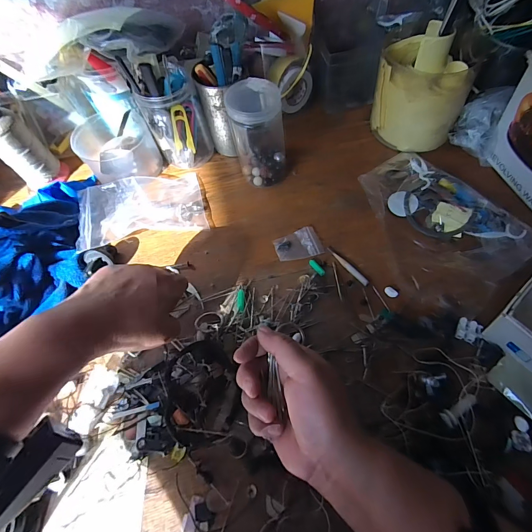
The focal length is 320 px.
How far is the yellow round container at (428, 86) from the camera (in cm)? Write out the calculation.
Edge pixels: (430, 20), (430, 151)
Actual size across the line of sight ≈ 18.4 cm
Apparent size = 151 - 20 = 131 px
Depth = focal length * actual size / apparent size = 320 * 18.4 / 131 = 44.9 cm
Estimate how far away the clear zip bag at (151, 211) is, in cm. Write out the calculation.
Edge pixels: (79, 219), (205, 197)
Actual size across the line of sight ≈ 16.5 cm
Apparent size = sqrt((205 - 79)^2 + (219 - 197)^2) = 128 px
Depth = focal length * actual size / apparent size = 320 * 16.5 / 128 = 41.2 cm
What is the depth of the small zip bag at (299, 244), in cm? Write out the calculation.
Edge pixels: (277, 256), (319, 237)
Actual size across the line of sight ≈ 5.6 cm
Apparent size = sqrt((319 - 277)^2 + (256 - 237)^2) = 46 px
Depth = focal length * actual size / apparent size = 320 * 5.6 / 46 = 39.0 cm
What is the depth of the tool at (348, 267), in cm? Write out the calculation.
Edge pixels: (328, 248), (369, 285)
Actual size across the line of sight ≈ 6.5 cm
Apparent size = sqrt((369 - 328)^2 + (285 - 248)^2) = 55 px
Depth = focal length * actual size / apparent size = 320 * 6.5 / 55 = 37.8 cm
